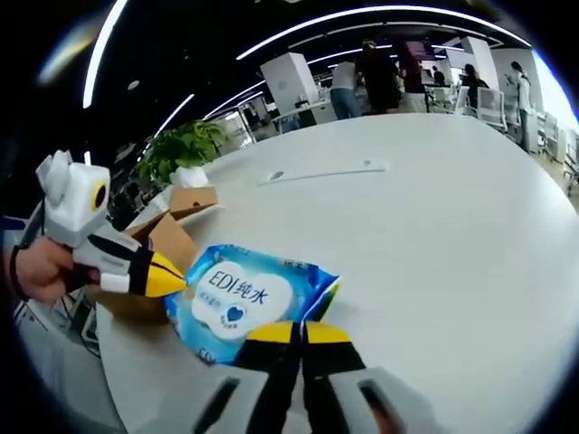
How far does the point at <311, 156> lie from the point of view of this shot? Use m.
approx. 0.470 meters

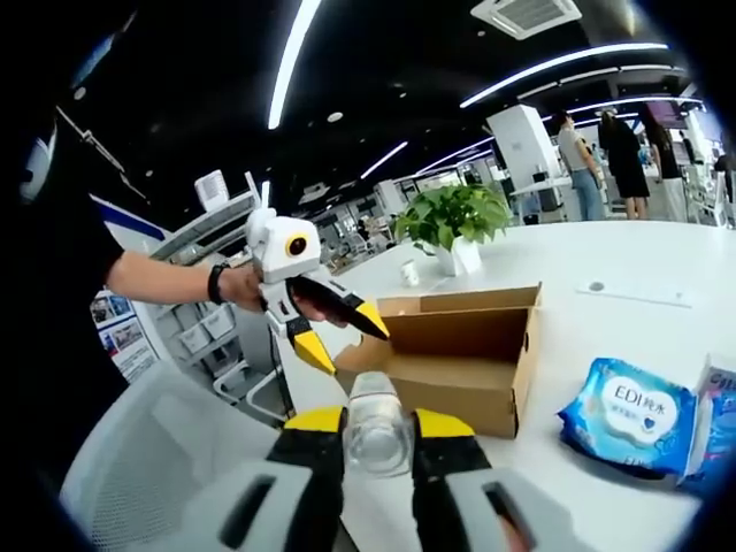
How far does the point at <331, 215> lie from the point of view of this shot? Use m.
approx. 5.779 meters

